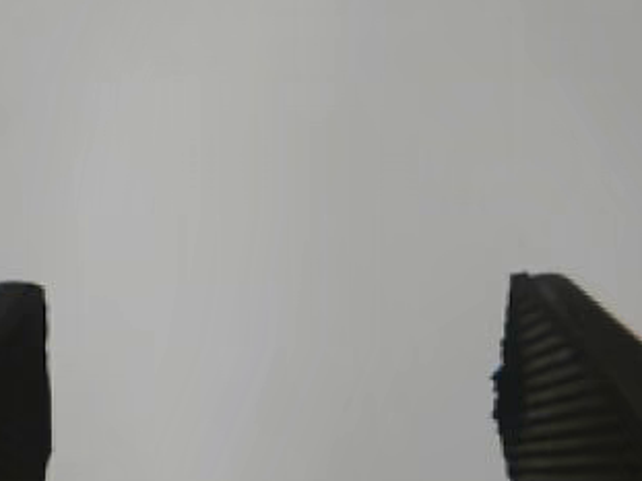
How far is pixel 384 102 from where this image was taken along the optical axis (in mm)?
451

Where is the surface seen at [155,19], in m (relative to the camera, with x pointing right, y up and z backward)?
(-0.077, 0.103, -0.465)

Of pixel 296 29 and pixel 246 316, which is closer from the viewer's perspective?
pixel 246 316

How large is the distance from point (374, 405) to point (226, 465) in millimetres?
58

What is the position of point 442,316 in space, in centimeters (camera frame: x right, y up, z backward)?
(4.7, -2.9, -39.8)

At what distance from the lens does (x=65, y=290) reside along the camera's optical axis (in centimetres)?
39.0

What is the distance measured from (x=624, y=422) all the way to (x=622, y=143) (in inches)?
14.89

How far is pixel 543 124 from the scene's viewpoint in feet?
1.479

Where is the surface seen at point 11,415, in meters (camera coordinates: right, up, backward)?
(-0.032, -0.018, -0.105)

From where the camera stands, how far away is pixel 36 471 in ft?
0.377

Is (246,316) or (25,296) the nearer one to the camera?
(25,296)

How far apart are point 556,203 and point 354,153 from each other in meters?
0.087

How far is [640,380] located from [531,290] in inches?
0.81

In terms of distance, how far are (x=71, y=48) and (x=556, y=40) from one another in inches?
8.94

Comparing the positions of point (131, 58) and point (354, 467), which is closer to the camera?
point (354, 467)

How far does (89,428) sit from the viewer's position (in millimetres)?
364

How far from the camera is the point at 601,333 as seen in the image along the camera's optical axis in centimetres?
10.3

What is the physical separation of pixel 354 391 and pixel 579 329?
28.0 centimetres

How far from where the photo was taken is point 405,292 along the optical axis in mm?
402

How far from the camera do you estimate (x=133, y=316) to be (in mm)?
387

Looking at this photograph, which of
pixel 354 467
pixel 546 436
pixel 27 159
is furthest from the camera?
pixel 27 159

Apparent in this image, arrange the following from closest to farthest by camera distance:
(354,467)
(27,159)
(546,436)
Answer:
(546,436), (354,467), (27,159)

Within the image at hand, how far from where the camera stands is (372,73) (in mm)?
459
